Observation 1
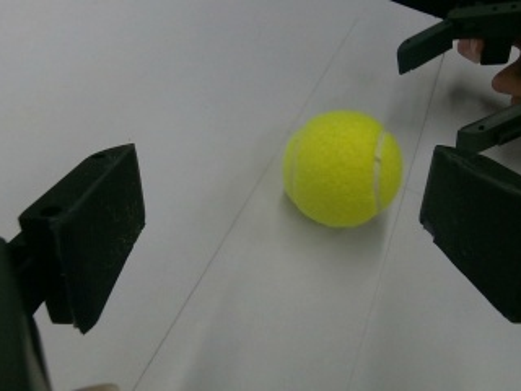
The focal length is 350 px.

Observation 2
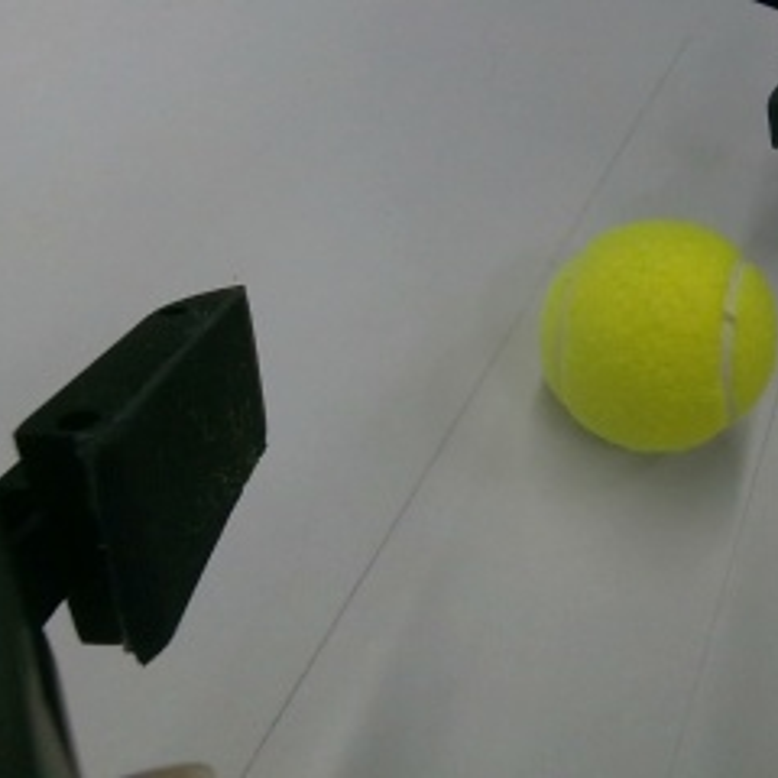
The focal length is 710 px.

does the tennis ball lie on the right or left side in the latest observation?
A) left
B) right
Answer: B) right
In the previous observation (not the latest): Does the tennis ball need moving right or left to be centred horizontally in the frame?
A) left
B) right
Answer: A) left
